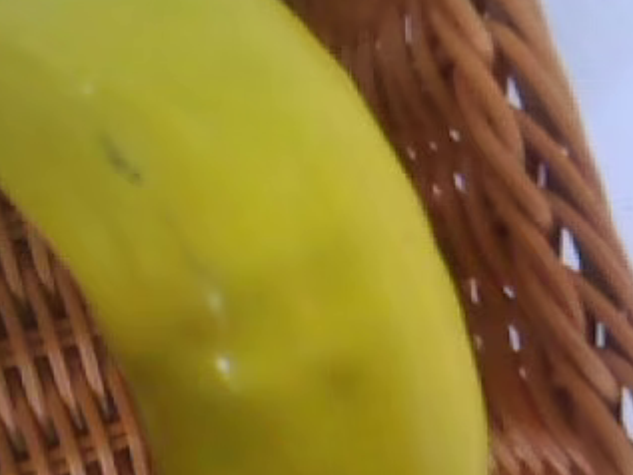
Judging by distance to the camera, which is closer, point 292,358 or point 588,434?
point 292,358

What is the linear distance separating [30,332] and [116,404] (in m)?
0.021

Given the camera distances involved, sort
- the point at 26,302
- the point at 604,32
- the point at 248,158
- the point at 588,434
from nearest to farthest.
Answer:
the point at 248,158, the point at 588,434, the point at 26,302, the point at 604,32

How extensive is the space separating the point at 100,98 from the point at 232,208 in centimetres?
1.5

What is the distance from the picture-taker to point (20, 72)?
0.091 meters

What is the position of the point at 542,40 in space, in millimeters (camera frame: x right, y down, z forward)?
(29, -25, 133)

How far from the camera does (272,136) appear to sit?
9.1cm

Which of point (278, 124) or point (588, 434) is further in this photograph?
point (588, 434)

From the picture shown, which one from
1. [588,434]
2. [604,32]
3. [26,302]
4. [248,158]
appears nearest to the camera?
[248,158]

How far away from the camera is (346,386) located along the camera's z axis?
9.2cm

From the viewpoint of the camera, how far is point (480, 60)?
0.134m

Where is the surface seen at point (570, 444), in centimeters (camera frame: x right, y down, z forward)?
(3.6, 3.0, 14.5)

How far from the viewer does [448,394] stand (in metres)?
0.095

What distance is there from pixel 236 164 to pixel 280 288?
1.2cm

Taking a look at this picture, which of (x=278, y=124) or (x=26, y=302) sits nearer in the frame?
(x=278, y=124)

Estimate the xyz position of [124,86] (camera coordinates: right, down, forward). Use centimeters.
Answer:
(-1.7, -1.3, 9.0)

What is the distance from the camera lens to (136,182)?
0.090m

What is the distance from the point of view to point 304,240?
9.1cm

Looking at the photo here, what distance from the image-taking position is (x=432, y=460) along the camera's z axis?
94 mm

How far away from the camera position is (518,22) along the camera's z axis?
0.132 m

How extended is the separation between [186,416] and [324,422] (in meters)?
0.013

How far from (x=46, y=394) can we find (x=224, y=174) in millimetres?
110
